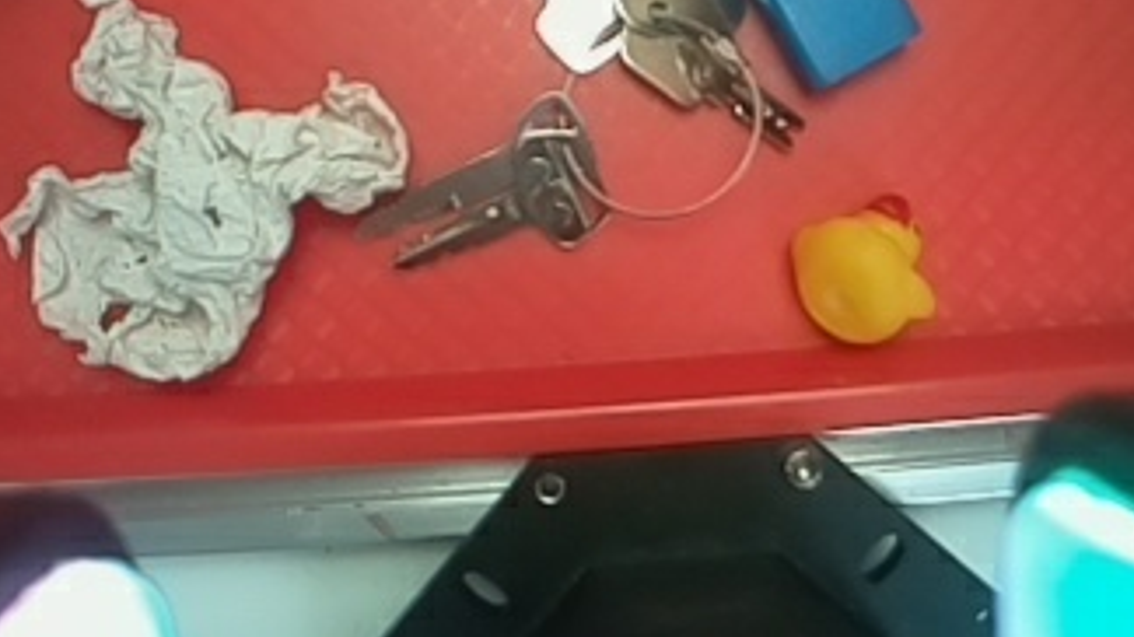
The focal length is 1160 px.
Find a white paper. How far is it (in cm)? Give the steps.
Pixel: (187, 201)
Opposite edges: (124, 372), (234, 103)
Size in pixels = √((234 − 124)² + (372 − 103)²) = 291 px
Real size ≈ 7.1 cm
Depth = focal length × real size ÷ size in pixels = 1160 × 7.1 ÷ 291 = 28.3 cm
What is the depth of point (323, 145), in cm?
28.4
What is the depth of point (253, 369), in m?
0.288
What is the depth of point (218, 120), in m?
0.283
